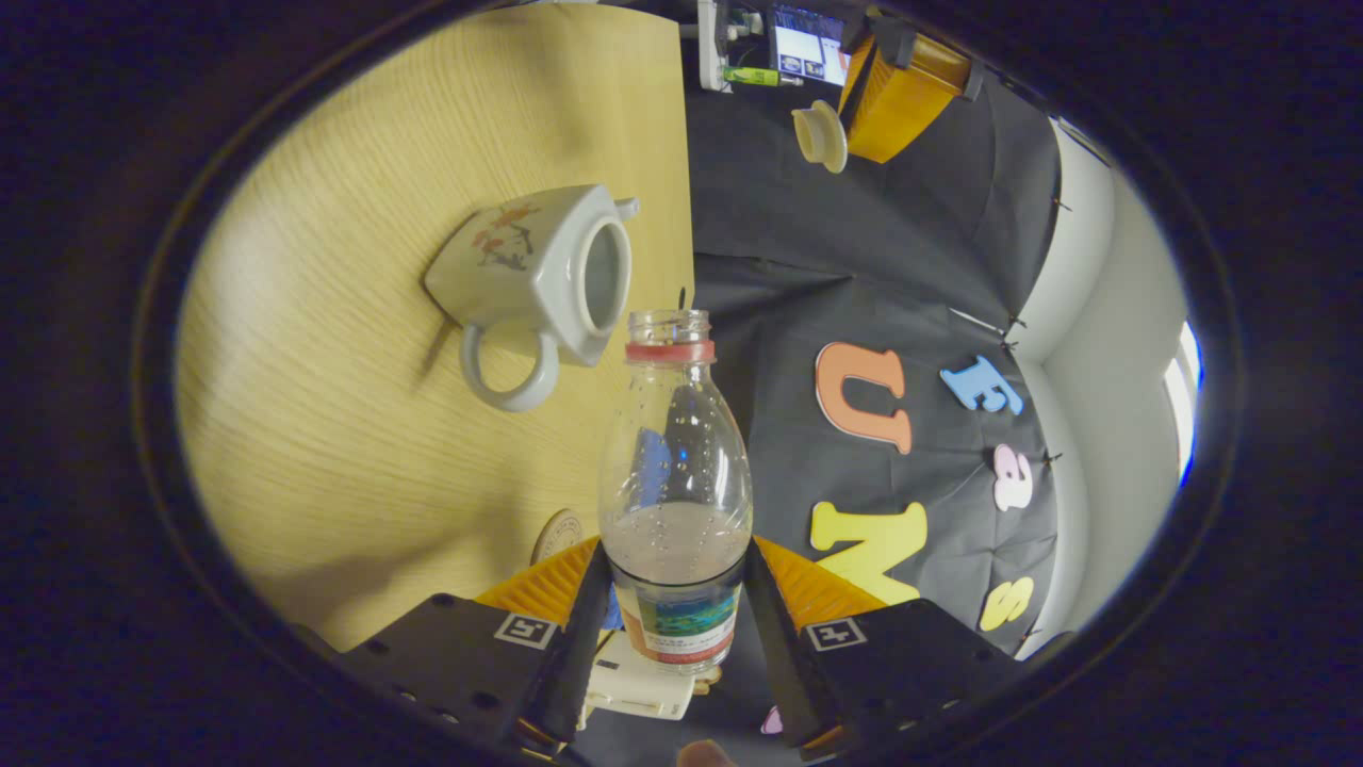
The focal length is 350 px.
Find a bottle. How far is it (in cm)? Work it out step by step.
Location: (674, 512)
Edges: (600, 492), (751, 492)
Size in the image = 751 - 600 = 151 px
Physical size ≈ 5.0 cm
Depth = focal length · physical size / size in the image = 350 · 5.0 / 151 = 11.6 cm
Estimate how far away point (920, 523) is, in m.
0.59
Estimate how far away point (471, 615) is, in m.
0.06
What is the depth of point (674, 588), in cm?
10.7
